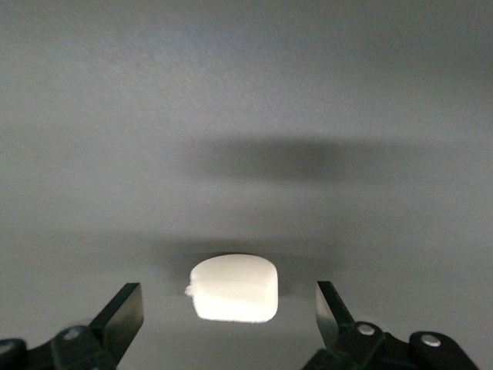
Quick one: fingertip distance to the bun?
The fingertips are 4.2 cm from the bun.
